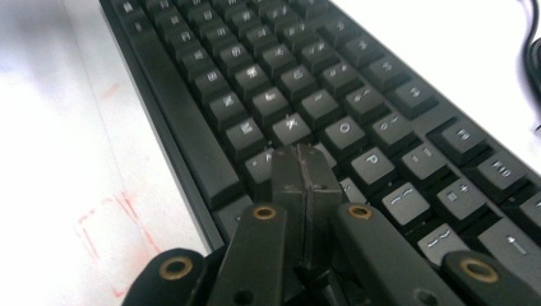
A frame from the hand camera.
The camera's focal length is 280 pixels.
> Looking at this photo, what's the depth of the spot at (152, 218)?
About 5.1 in.
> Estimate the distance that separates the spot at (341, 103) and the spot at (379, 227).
approx 3.2 in
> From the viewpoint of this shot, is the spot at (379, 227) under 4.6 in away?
yes
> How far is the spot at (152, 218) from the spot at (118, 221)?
About 0.7 in apart.
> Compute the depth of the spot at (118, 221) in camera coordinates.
Approximately 5.1 in.
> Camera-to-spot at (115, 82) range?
Close to 6.8 in.
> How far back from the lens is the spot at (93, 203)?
Close to 5.3 in.
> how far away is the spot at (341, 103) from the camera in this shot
5.3 in, roughly.
